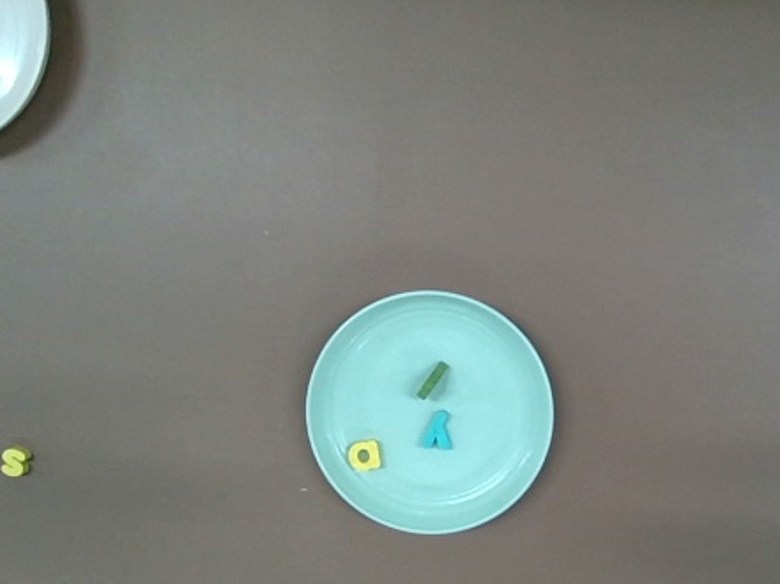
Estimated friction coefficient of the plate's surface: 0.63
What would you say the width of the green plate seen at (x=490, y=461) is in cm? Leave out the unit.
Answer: 20.0
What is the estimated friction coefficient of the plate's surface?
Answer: The plate's surface has an estimated friction coefficient of 0.63.
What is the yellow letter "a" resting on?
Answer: a light teal plate
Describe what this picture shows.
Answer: A brown surface seen from above holds a light teal plate with a yellow letter, a blue letter and a green piece on it, with another yellow letter to the left and part of a pale round dish in the top left corner.
